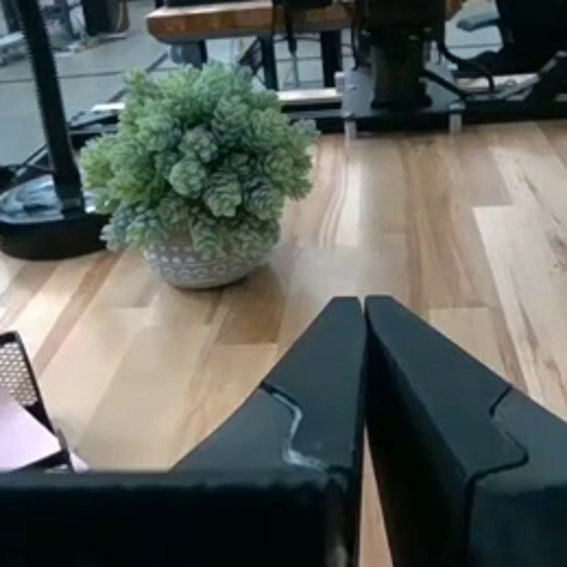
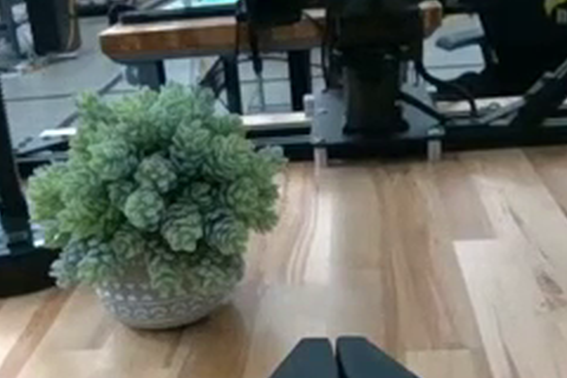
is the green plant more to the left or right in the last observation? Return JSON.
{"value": "left"}
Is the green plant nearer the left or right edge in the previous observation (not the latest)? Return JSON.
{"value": "left"}
